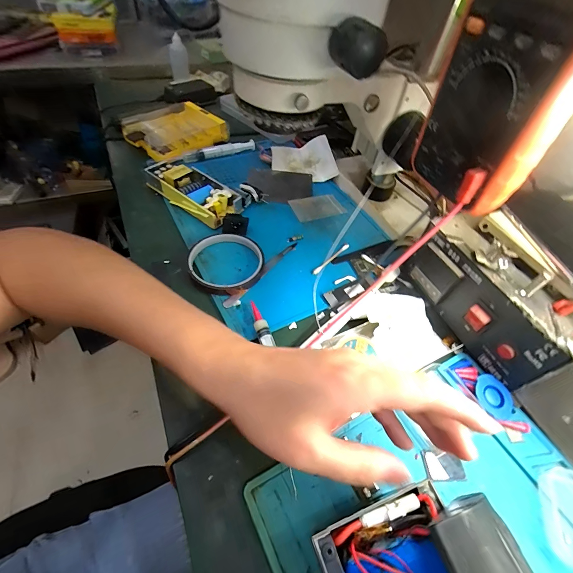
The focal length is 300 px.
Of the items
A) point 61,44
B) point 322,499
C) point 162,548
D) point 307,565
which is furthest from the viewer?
point 61,44

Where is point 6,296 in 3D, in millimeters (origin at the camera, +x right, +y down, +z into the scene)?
(-219, 8, 238)

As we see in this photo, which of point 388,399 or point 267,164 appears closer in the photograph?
point 388,399

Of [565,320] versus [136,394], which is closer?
[565,320]

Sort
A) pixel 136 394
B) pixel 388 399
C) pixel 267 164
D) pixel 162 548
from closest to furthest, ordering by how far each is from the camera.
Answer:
pixel 388 399, pixel 162 548, pixel 267 164, pixel 136 394

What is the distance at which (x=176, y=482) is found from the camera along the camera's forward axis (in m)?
0.225

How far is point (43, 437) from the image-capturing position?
3.159ft

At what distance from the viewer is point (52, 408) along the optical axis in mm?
994

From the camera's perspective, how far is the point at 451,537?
0.137m

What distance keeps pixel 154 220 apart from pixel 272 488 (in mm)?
338

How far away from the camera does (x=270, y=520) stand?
212 mm

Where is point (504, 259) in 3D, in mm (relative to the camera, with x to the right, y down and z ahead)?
(194, -24, 272)

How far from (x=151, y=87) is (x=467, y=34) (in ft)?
2.267

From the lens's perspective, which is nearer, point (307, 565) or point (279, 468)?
point (307, 565)

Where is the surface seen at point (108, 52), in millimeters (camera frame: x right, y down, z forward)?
(-352, -462, 600)

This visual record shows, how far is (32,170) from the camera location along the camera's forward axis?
75.7 cm

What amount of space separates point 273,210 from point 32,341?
3.339 feet

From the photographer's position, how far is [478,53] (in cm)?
19.2

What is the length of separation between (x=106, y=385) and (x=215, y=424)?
3.357ft

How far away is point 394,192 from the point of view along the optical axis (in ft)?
1.473

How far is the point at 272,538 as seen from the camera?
206 millimetres

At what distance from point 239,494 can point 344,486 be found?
0.254 feet

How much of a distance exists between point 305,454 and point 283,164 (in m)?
0.437
